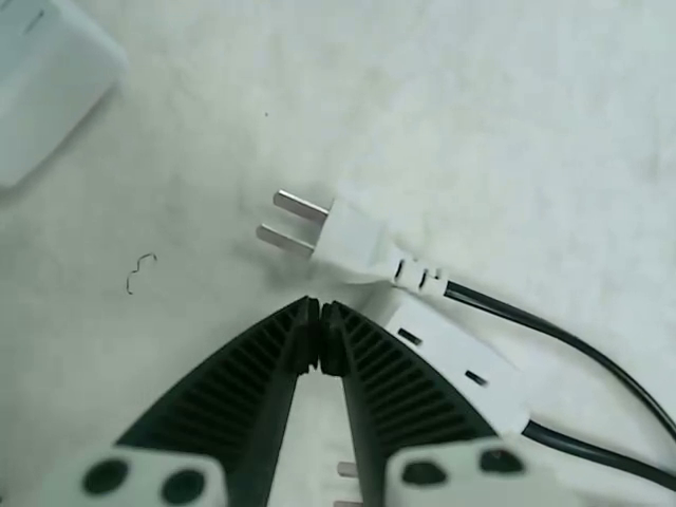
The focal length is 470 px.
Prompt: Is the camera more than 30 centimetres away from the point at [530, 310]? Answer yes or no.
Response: no

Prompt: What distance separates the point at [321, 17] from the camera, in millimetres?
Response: 141 millimetres

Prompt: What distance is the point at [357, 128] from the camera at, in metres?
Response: 0.144 metres

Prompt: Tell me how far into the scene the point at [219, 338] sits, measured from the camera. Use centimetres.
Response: 14.6 centimetres

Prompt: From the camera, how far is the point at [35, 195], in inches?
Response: 5.5 inches

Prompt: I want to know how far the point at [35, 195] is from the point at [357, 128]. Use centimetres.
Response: 9.7 centimetres

